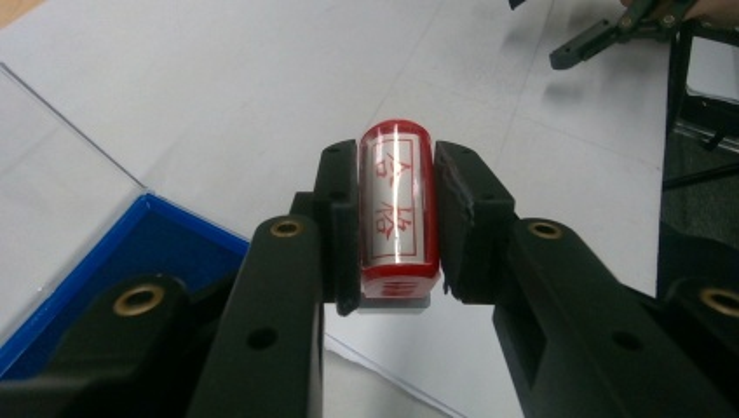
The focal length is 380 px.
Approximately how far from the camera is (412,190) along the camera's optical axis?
102 mm

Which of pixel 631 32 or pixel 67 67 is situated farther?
pixel 67 67

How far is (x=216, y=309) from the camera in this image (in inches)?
2.94

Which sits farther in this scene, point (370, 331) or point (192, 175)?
point (192, 175)

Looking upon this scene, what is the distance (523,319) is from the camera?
7.6 centimetres

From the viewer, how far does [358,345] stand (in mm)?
191

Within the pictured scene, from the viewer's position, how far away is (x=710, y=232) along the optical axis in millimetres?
1046

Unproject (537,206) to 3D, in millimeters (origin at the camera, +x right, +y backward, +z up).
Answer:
(108, -242, 2)

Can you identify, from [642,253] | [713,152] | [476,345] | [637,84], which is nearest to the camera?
[476,345]

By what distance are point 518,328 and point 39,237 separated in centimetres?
26.0

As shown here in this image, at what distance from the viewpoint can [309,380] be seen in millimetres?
49

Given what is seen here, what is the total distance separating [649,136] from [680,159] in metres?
1.211

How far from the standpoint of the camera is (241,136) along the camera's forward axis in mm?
257

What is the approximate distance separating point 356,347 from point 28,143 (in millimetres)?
250

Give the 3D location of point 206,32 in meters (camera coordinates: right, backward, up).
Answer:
(-0.133, -0.307, 0.145)

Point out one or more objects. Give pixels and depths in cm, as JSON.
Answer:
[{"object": "stamp", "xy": [398, 204], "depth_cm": 10.0}]

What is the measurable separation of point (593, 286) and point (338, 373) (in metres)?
0.151

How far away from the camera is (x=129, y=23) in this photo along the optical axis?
1.014 feet
